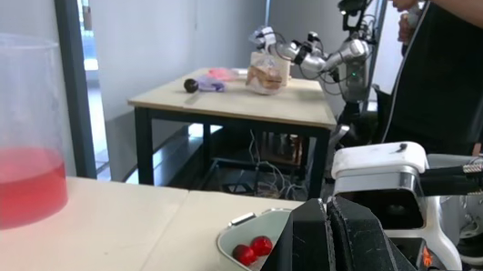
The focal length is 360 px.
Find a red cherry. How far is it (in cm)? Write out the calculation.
Position in the image: (243, 253)
Opposite edges: (236, 246), (252, 262)
Apparent span = √((252 - 236)² + (262 - 246)²) = 23 px
Physical span ≈ 2.7 cm
Depth = focal length · physical span / apparent span = 360 · 2.7 / 23 = 42.3 cm
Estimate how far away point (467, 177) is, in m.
0.15
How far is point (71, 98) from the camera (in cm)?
106.2
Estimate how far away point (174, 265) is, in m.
0.49
